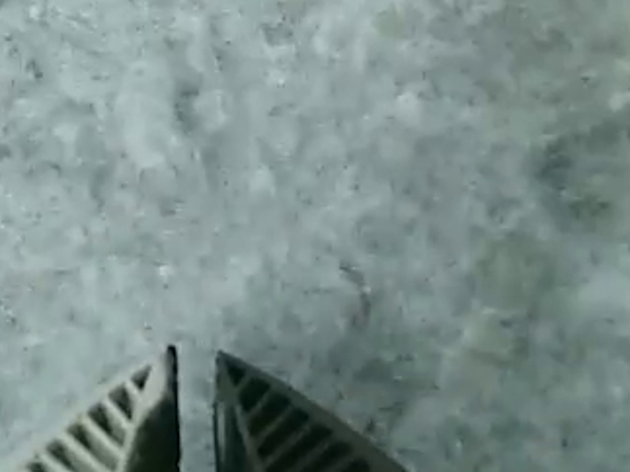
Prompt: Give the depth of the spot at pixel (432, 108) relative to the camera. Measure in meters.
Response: The depth is 0.156 m.

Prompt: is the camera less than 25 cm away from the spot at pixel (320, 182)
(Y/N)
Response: Y

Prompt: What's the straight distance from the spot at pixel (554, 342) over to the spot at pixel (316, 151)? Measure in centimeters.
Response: Around 5.1 cm.

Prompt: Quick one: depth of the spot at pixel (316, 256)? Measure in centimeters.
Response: The depth is 14.8 cm.

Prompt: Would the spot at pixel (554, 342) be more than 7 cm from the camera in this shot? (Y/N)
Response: Y

